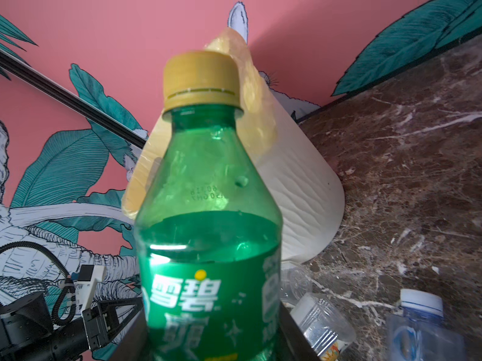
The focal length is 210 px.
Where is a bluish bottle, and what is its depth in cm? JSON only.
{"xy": [423, 345], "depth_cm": 19.6}
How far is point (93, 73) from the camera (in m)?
0.633
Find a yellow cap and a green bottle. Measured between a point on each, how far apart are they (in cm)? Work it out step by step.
Yellow cap: at (201, 74), depth ≈ 7.1 cm
Green bottle: at (219, 237), depth ≈ 6.0 cm
Gap in the image plane ≈ 5.0 cm
Depth gap = 7.1 - 6.0 = 1.1 cm
Straight-line distance = sqrt(gap in the image plane^2 + depth gap^2) = sqrt(5.0^2 + 1.1^2) = 5.1 cm
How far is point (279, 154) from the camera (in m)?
0.243
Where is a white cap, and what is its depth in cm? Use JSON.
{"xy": [415, 299], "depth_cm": 21.7}
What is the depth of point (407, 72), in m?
0.362
